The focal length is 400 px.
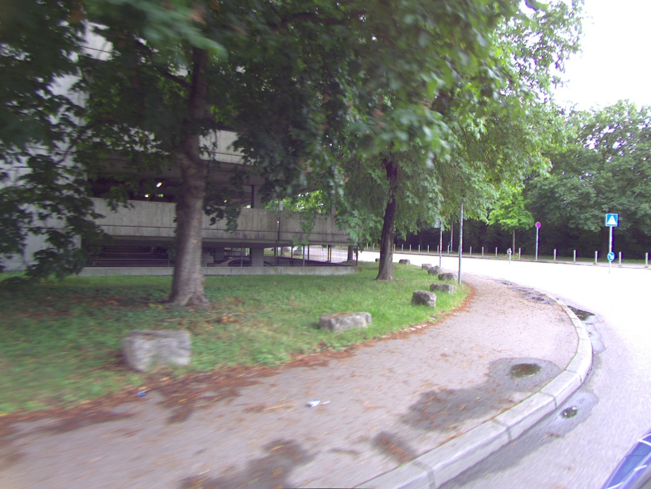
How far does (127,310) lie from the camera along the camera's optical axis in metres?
6.28

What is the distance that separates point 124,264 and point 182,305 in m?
8.89

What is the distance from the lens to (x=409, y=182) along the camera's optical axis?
10.3m

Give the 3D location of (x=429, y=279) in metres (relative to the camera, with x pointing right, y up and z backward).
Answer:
(3.32, -1.08, -12.84)

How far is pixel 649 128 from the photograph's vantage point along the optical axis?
3059 cm

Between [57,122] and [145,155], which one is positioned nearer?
[57,122]

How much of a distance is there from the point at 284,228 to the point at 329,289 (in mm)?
7090

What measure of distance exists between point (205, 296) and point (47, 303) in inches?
102

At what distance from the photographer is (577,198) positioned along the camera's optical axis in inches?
1226

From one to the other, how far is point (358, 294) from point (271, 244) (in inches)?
417

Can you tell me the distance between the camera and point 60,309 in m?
6.39

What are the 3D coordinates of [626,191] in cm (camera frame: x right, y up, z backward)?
(2446, 411, -3269)

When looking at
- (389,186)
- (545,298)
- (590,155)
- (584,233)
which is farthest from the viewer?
(584,233)

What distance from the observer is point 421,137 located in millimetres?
3152

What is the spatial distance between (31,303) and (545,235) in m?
47.6

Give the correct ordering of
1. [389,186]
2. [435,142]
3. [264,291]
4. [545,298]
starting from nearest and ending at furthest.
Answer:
1. [435,142]
2. [264,291]
3. [545,298]
4. [389,186]

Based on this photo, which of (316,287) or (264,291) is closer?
(264,291)

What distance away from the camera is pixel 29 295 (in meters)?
7.23

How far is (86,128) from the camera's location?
7.27 metres

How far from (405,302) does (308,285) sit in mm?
2648

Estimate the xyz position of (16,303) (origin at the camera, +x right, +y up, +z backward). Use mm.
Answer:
(-5021, -919, -6588)

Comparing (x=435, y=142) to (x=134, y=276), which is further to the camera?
(x=134, y=276)

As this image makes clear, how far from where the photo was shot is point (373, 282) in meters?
11.9
